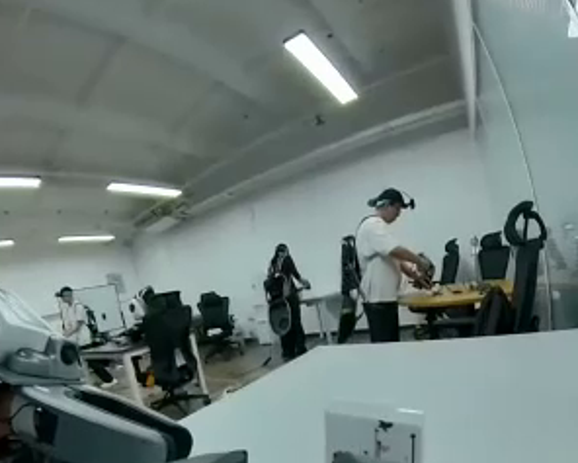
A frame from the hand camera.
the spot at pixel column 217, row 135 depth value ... 500.4 centimetres
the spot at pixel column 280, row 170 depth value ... 484.5 centimetres
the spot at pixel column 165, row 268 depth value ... 683.6 centimetres
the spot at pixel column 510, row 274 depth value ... 256.0 centimetres
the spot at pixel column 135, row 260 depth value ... 701.9 centimetres
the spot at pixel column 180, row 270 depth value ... 651.3 centimetres
